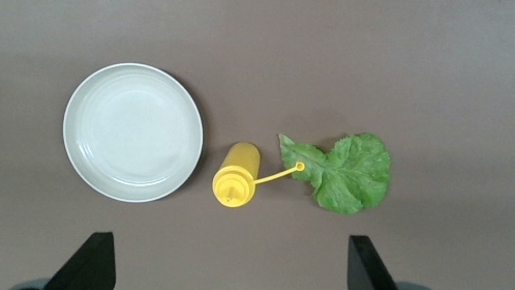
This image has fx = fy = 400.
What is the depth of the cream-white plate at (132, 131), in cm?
56.7
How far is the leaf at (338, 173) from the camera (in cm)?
57.5
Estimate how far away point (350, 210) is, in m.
0.556
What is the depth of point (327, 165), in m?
0.560
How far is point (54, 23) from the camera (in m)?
0.569
